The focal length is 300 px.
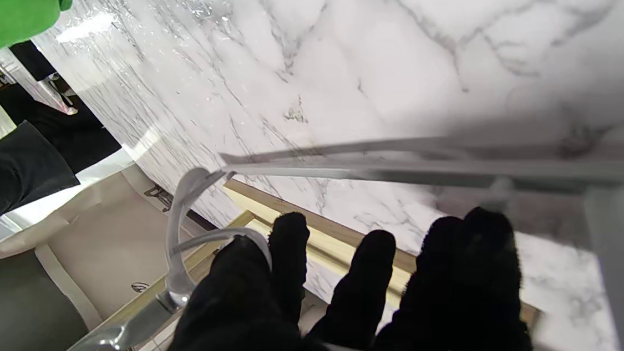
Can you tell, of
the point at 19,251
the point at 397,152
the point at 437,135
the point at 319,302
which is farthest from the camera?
the point at 19,251

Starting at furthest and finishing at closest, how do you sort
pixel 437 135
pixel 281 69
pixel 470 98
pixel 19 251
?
pixel 19 251, pixel 281 69, pixel 437 135, pixel 470 98

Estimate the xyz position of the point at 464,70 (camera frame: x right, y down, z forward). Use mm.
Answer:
(56, -39, 113)

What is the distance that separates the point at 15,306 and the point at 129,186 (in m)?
0.398

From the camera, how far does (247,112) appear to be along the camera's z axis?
0.247m

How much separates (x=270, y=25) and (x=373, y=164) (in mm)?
95

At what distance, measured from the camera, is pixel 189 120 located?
1.149 ft

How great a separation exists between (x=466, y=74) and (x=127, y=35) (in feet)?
1.064

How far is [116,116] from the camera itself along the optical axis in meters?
0.630

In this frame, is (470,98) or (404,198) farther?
(404,198)

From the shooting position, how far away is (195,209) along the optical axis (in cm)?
77.6

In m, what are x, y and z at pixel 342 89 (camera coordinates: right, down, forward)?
(0.016, -0.044, 0.161)

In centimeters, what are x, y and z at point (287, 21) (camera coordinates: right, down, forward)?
(-1.2, -7.6, 15.7)

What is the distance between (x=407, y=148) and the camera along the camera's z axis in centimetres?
15.6

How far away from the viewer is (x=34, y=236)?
74.1 cm

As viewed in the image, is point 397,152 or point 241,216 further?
point 241,216

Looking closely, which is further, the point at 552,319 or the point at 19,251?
the point at 19,251

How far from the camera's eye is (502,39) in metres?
0.099

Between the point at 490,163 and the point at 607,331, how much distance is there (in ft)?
0.365

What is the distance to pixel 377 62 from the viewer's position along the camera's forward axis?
13.7 cm

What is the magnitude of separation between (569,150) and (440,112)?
0.156 feet

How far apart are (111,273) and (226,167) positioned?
0.554m

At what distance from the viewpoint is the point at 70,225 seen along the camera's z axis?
81.1cm
